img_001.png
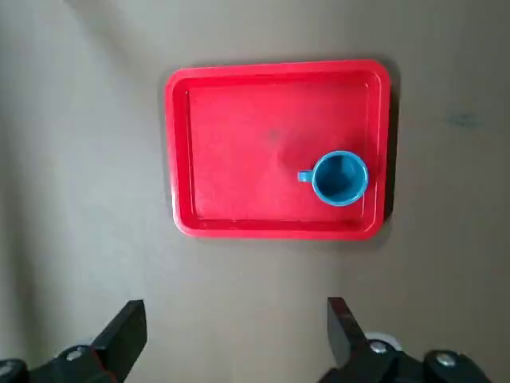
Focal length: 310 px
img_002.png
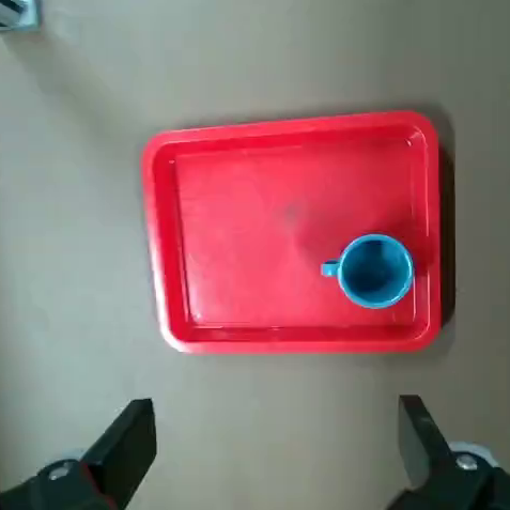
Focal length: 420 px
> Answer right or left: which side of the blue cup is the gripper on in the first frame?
Left
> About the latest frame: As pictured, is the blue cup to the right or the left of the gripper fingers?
Right
